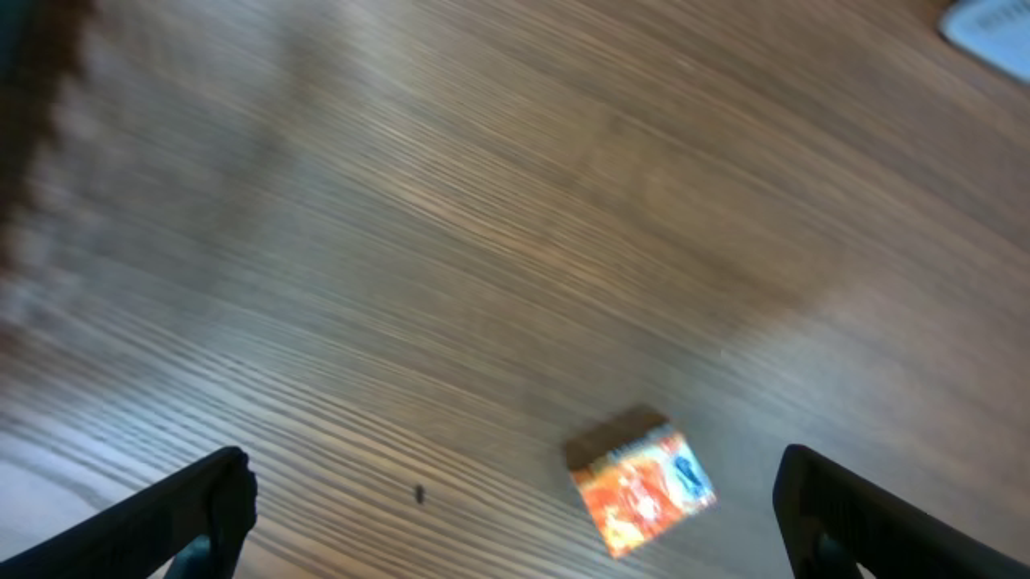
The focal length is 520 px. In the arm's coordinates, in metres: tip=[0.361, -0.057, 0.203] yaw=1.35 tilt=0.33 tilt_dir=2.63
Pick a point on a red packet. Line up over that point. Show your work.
Red packet: pixel (646, 484)
Going straight down, the gripper lands at: (478, 297)
Error right in the picture ≈ 0.098 m
Error up in the picture ≈ -0.107 m
Picture right, in the arm's axes = (cos(yaw), sin(yaw)) = (cos(1.35), sin(1.35)) = (0.219, 0.976)
Picture up, in the arm's axes = (-sin(yaw), cos(yaw)) = (-0.976, 0.219)
Move = error right × picture right + error up × picture up = 0.098 × (0.219, 0.976) + (-0.107) × (-0.976, 0.219) = (0.126, 0.072) m
Target = tip + move = (0.361, -0.057) + (0.126, 0.072) = (0.487, 0.015) m
Distance to move = √(0.126² + 0.072²) = 0.145 m
Already lined up (within 0.02 m)? 0.145 ≥ 0.02, so no
